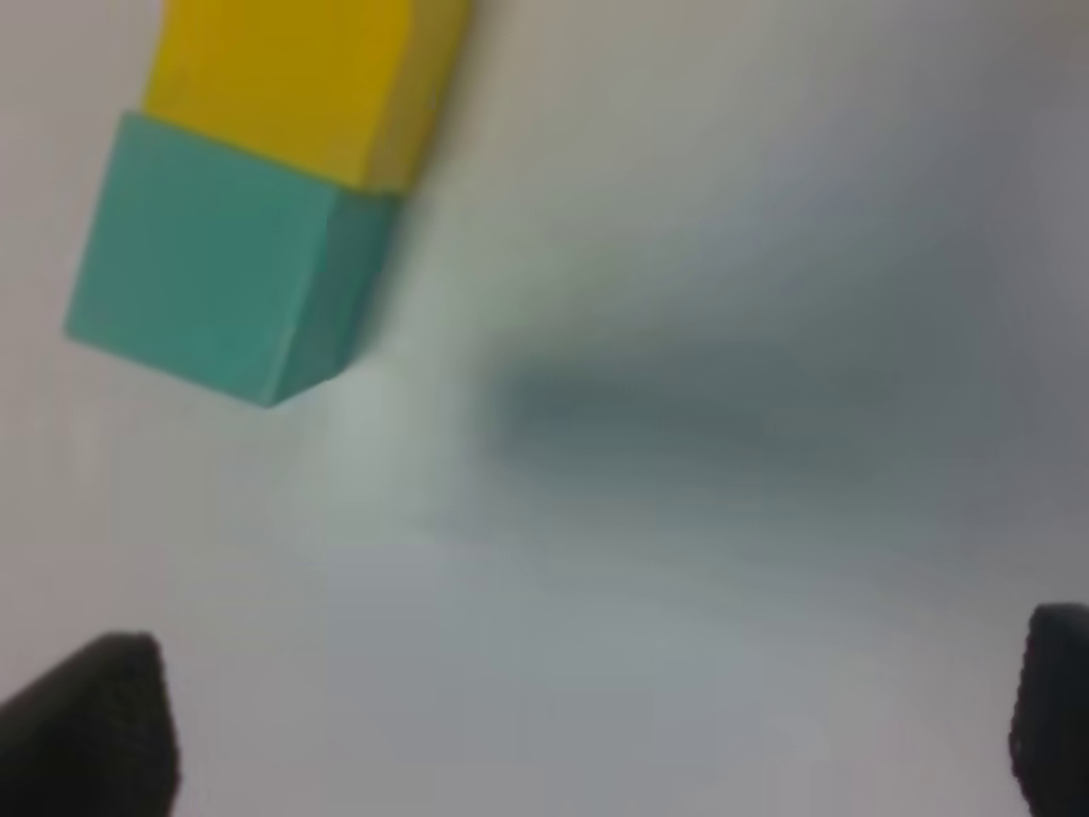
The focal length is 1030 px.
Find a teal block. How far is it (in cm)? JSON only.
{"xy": [232, 264], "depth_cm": 18.0}
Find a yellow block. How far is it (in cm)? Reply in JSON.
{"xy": [324, 85], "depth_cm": 17.6}
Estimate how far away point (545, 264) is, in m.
0.198
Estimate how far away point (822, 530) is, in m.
0.202
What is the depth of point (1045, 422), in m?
0.195
